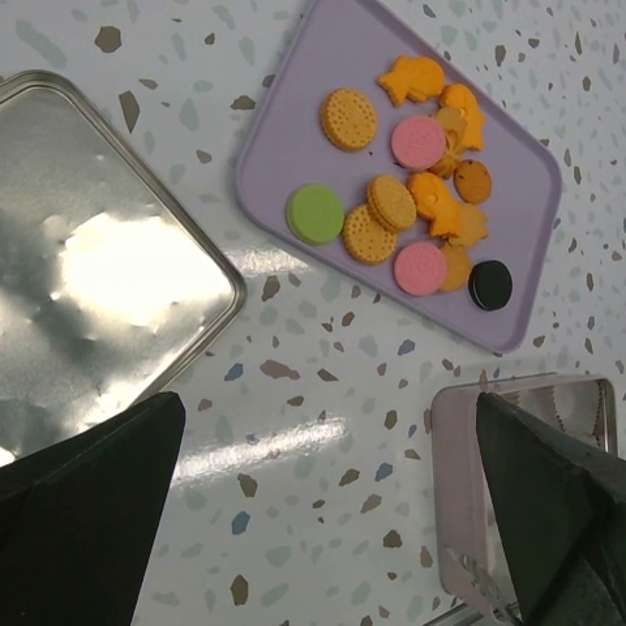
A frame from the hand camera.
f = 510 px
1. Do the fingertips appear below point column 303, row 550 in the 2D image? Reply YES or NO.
NO.
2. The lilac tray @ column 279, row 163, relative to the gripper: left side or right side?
The side of the gripper that the lilac tray @ column 279, row 163 is on is the left.
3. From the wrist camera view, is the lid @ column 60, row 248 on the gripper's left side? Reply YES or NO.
YES
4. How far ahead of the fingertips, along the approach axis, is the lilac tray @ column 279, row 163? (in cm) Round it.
Ignoring sideways offset, the lilac tray @ column 279, row 163 is ahead of the fingertips along the approach axis by 25 cm.
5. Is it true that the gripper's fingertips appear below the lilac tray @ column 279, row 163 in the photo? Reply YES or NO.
YES.
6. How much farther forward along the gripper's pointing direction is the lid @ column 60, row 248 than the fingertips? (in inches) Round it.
Depth-wise, along the approach, the lid @ column 60, row 248 lies in front of the fingers by 6 in.
